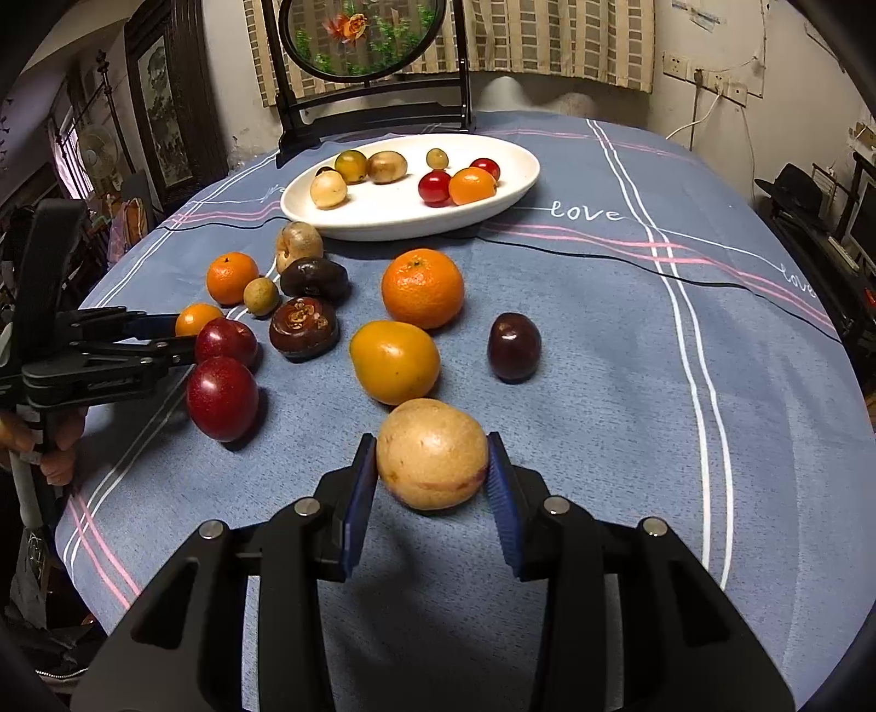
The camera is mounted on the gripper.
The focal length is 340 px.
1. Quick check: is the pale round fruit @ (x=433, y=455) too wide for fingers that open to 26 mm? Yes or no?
Yes.
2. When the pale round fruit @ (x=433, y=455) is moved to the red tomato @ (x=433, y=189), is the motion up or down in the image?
Up.
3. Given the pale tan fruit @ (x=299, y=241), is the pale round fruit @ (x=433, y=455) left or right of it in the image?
Right.
